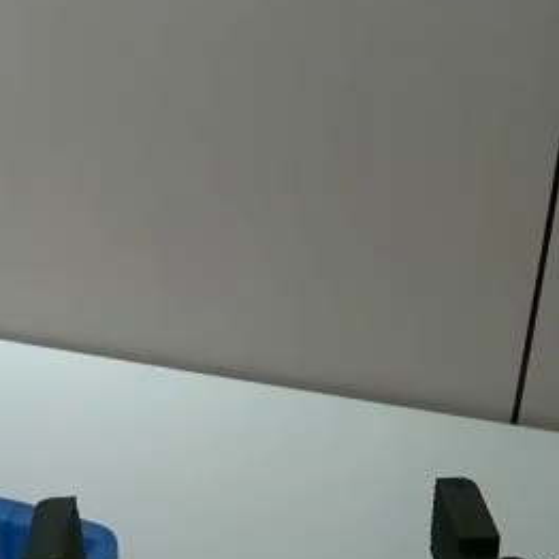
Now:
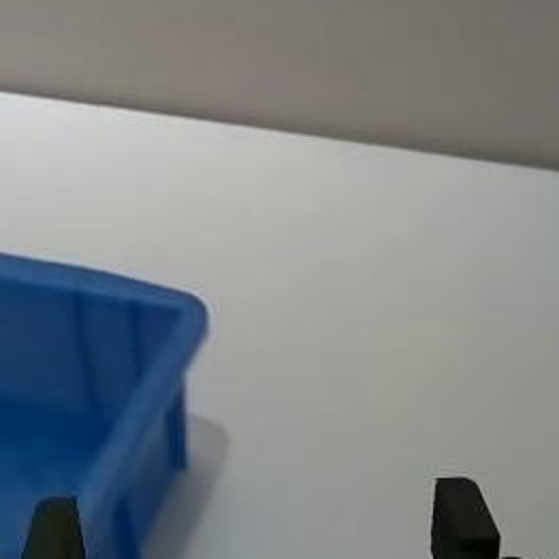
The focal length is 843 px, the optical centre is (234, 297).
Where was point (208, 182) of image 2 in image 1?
[145, 422]
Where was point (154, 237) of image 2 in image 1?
[91, 472]
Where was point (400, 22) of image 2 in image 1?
[314, 286]
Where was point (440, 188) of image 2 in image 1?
[353, 430]
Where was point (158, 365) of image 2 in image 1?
out of view
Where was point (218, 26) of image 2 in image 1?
[161, 285]
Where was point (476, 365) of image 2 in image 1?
out of view
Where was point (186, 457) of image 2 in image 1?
out of view
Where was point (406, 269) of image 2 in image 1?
[316, 505]
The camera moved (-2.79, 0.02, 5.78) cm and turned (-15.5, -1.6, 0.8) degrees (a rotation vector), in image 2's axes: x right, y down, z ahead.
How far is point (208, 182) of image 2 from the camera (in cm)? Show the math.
Match in image 1: (145, 422)
Lens distortion: small
Without the rotation = (145, 422) rotated by (15.5, 1.6, -0.8) degrees = (169, 194)
Disparity in x = 169 − 208 = -39 px
Pixels from centre = 169 − 234 = -65 px
Depth = (focal length × move right − pixels from centre × move ahead) ÷ disparity = (843 × (-2.79) − (-65) × 5.78) ÷ (-39) = (-2351.97 − (-375.7)) ÷ (-39) = -1976.27 ÷ (-39) = 50.7 cm
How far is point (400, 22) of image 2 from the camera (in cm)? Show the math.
Match in image 1: (314, 286)
Lens distortion: small
Without the rotation = (314, 286) rotated by (15.5, 1.6, -0.8) degrees = (340, 50)
Disparity in x = 340 − 400 = -60 px
Pixels from centre = 340 − 234 = 106 px
Depth = (focal length × move right − pixels from centre × move ahead) ÷ disparity = (843 × (-2.79) − 106 × 5.78) ÷ (-60) = (-2351.97 − 612.68) ÷ (-60) = -2964.65 ÷ (-60) = 49.4 cm
